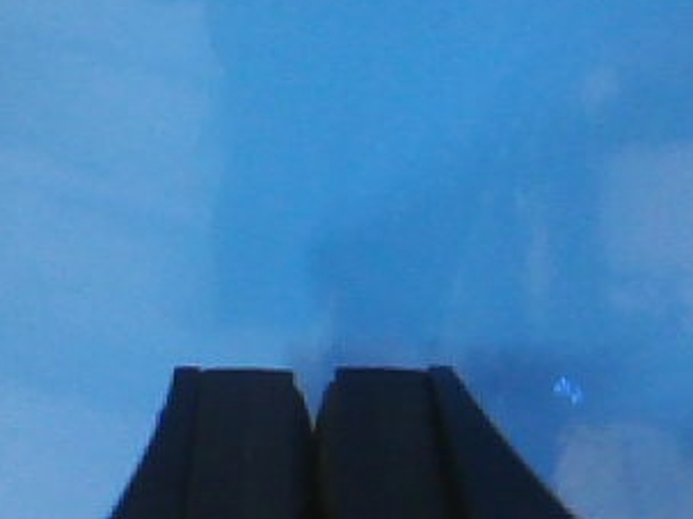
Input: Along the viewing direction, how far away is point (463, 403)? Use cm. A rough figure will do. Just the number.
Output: 11
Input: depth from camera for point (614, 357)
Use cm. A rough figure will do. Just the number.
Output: 14
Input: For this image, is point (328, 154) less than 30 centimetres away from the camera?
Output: Yep
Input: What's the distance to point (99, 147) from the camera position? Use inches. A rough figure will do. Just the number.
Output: 5
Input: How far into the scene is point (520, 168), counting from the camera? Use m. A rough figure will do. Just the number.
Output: 0.13
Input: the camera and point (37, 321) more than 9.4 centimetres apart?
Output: Yep
